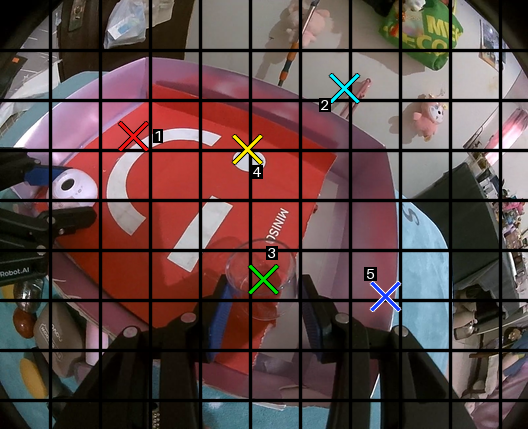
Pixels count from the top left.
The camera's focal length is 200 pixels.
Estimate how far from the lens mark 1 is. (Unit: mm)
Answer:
Approx. 173 millimeters
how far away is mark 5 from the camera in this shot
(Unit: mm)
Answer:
Approx. 93 millimeters
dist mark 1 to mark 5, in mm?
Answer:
Approx. 267 millimeters
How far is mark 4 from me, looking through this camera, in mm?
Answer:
Approx. 198 millimeters
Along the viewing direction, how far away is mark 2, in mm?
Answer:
Approx. 800 millimeters
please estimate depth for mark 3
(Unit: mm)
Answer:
Approx. 140 millimeters
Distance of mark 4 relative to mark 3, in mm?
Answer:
Approx. 132 millimeters
